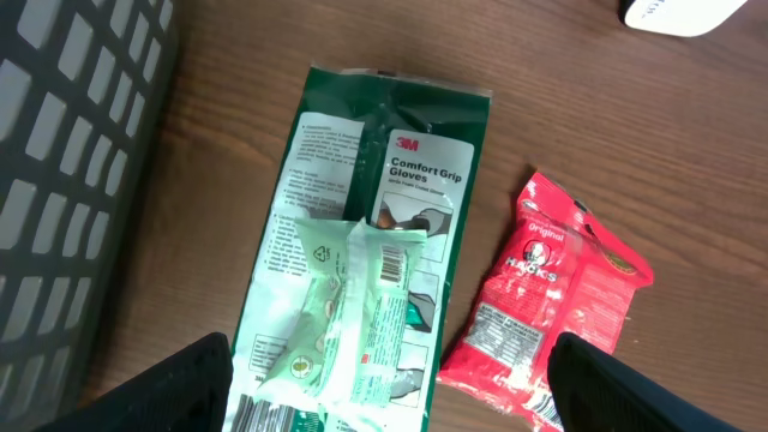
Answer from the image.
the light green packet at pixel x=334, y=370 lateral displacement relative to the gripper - left by 2.9 cm
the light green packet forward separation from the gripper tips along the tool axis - 8.6 cm
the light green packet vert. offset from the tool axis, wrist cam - down by 9.9 cm
